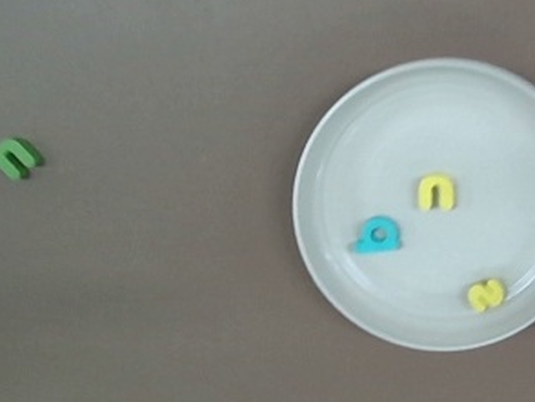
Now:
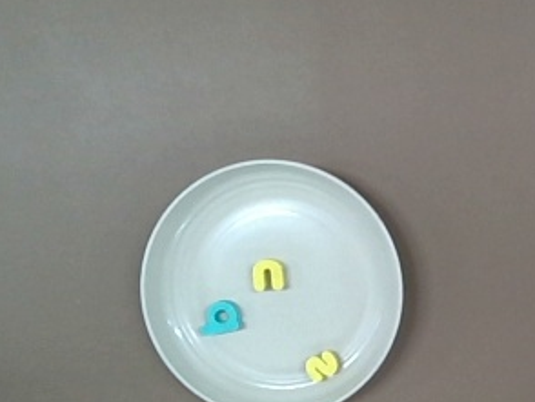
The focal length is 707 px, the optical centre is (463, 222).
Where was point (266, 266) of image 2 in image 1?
[435, 182]
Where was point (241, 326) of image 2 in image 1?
[398, 246]
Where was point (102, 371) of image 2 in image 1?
[236, 284]
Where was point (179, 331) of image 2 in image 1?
[329, 247]
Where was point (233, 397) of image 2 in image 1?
[387, 322]
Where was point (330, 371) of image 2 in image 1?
[494, 302]
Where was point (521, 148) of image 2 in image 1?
out of view
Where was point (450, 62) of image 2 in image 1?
out of view
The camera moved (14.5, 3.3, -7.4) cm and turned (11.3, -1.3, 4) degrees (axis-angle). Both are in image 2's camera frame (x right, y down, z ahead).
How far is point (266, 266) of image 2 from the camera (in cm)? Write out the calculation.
Match in image 1: (435, 182)
Lens distortion: small
Corrected for the turn = (435, 182) rotated by (-11.3, 1.3, -4) degrees = (453, 324)
Parallax in x = 453 − 266 = 187 px
Pixels from centre = 453 − 463 = -10 px
Depth = (focal length × move right − pixels from centre × move ahead) ÷ parallax = (707 × 14.5 − (-10) × (-7.4)) ÷ 187 = (10251.5 − 74) ÷ 187 = 10177.5 ÷ 187 = 54.4 cm
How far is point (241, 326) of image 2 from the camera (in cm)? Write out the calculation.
Match in image 1: (398, 246)
Lens distortion: small
Corrected for the turn = (398, 246) rotated by (-11.3, 1.3, -4) degrees = (419, 392)
Parallax in x = 419 − 241 = 178 px
Pixels from centre = 419 − 463 = -44 px
Depth = (focal length × move right − pixels from centre × move ahead) ÷ parallax = (707 × 14.5 − (-44) × (-7.4)) ÷ 178 = (10251.5 − 325.6) ÷ 178 = 9925.9 ÷ 178 = 55.8 cm
